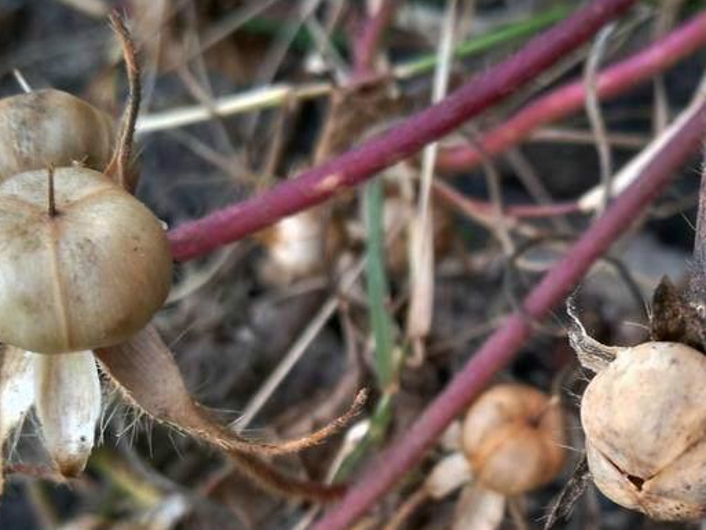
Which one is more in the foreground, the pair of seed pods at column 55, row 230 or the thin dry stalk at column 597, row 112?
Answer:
pair of seed pods
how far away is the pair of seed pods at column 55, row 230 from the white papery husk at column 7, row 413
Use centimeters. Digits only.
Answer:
1.2
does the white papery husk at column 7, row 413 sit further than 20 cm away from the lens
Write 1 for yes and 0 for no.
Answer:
0
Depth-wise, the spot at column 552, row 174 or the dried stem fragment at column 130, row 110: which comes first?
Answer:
dried stem fragment at column 130, row 110
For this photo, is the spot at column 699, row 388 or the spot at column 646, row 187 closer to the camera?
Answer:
spot at column 699, row 388
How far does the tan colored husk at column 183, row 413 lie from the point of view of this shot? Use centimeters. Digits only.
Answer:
8.9
